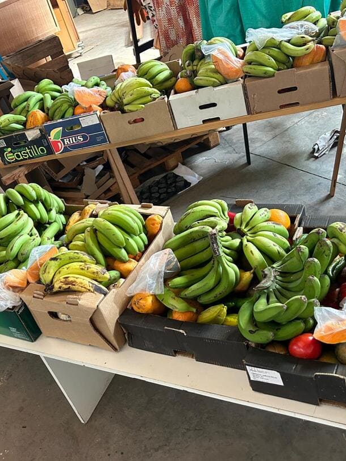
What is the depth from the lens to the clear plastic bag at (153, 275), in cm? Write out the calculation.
Opposite edges: (168, 248), (132, 296)
True size across the line of sight ≈ 22.7 cm
Size in the image = √((168 − 132)² + (296 − 248)²) = 60 px
Focal length ≈ 460 px
Distance from the camera = focal length × true size / size in the image = 460 × 22.7 / 60 = 174.0 cm
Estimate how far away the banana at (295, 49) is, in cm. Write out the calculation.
Opposite edges: (280, 45), (315, 45)
True size across the line of sight ≈ 20.8 cm
Size in the image = 315 − 280 = 35 px
Distance from the camera = focal length × true size / size in the image = 460 × 20.8 / 35 = 273.4 cm
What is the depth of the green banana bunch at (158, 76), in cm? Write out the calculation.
Opposite edges: (141, 63), (173, 85)
True size across the line of sight ≈ 28.4 cm
Size in the image = √((173 − 141)² + (85 − 63)²) = 39 px
Distance from the camera = focal length × true size / size in the image = 460 × 28.4 / 39 = 335.0 cm
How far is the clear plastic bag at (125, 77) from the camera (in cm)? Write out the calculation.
Opposite edges: (114, 83), (136, 74)
True size across the line of sight ≈ 18.1 cm
Size in the image = √((136 − 114)² + (83 − 74)²) = 24 px
Distance from the camera = focal length × true size / size in the image = 460 × 18.1 / 24 = 346.9 cm
